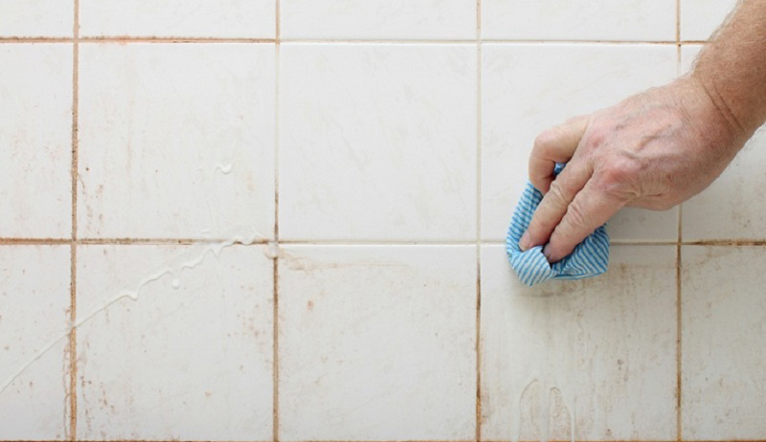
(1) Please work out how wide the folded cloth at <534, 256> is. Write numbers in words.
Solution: Eight centimetres
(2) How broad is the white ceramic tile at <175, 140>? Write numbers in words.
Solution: Sixteen centimetres
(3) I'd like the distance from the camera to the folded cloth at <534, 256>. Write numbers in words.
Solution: Sixty-four centimetres
